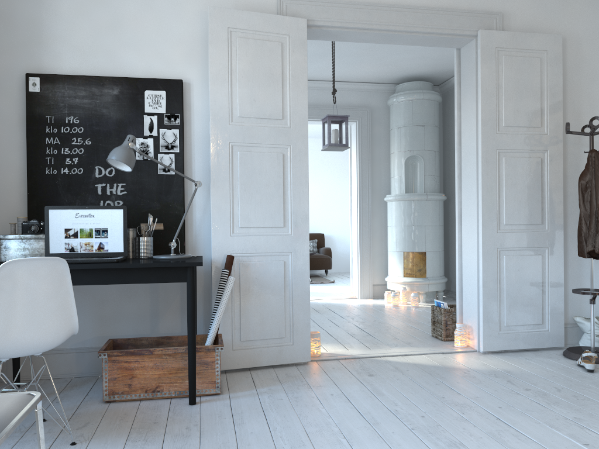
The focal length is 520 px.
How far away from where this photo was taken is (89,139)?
3276 millimetres

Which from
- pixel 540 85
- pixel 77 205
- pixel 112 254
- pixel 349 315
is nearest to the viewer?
pixel 112 254

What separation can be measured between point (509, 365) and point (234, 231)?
2.03 metres

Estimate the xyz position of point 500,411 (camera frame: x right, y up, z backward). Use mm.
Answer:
(1007, -889, -2599)

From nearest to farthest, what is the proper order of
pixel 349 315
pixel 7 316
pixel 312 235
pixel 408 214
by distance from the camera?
pixel 7 316 < pixel 349 315 < pixel 408 214 < pixel 312 235

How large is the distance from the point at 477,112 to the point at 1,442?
3580 millimetres

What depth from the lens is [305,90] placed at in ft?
11.5

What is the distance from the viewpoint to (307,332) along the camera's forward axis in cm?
352

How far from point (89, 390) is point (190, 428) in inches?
36.9

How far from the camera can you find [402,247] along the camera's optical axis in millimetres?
6389

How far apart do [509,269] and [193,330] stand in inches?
92.7

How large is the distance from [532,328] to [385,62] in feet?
11.3

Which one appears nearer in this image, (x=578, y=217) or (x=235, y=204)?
(x=235, y=204)

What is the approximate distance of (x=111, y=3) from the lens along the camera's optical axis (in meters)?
3.35

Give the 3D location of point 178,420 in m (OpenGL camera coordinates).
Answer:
(-0.59, -0.91, -2.53)

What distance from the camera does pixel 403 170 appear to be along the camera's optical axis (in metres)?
6.43

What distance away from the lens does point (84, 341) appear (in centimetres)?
333

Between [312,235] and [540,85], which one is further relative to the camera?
[312,235]

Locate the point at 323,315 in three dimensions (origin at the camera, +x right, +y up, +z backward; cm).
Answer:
(26, -87, -554)

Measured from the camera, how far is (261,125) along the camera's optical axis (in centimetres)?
341

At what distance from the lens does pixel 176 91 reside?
133 inches

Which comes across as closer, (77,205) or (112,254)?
(112,254)

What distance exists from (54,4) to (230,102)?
4.15 feet
